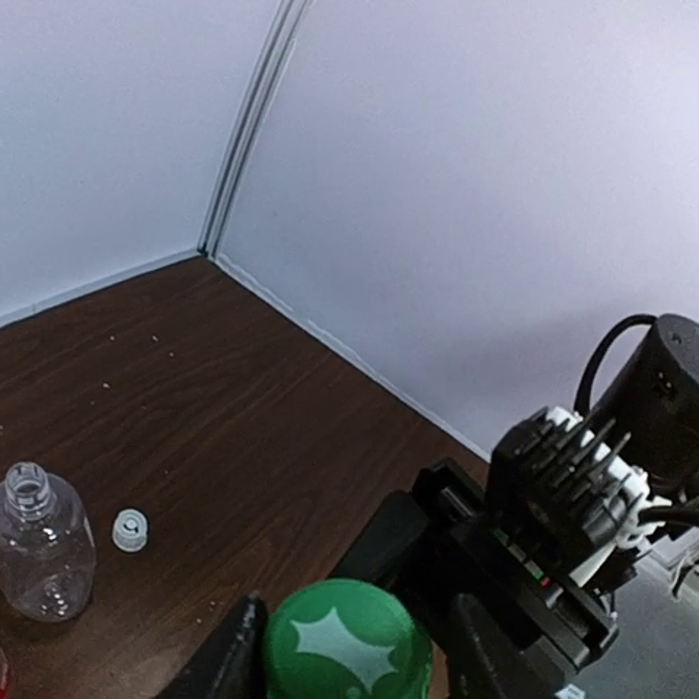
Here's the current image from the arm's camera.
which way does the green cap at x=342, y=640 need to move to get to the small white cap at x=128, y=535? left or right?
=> left
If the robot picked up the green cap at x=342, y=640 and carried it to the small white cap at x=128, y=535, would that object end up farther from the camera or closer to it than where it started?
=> farther
